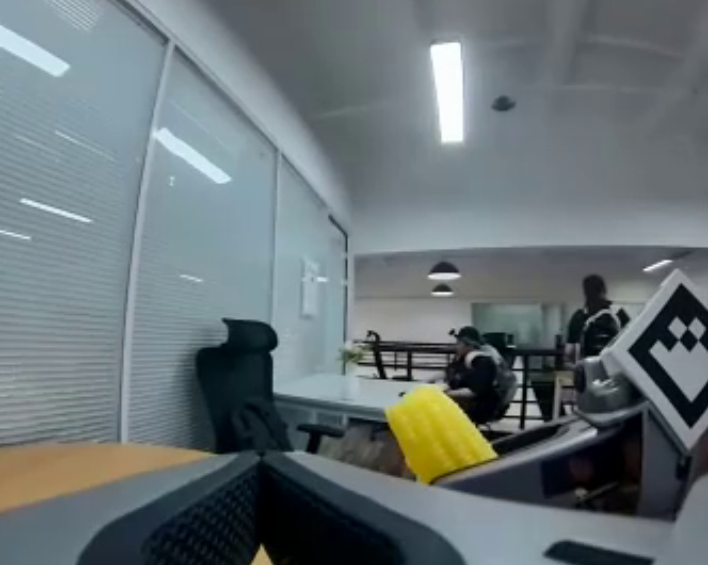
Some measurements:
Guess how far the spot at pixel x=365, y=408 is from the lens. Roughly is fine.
1.6m
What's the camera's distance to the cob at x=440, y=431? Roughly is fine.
0.2m
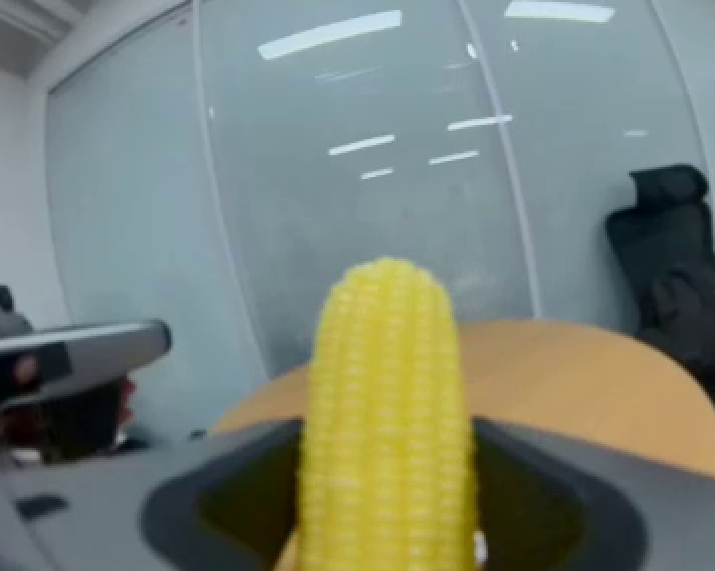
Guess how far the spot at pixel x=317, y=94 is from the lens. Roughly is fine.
1.0m
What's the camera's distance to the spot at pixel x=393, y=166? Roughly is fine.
1.0m
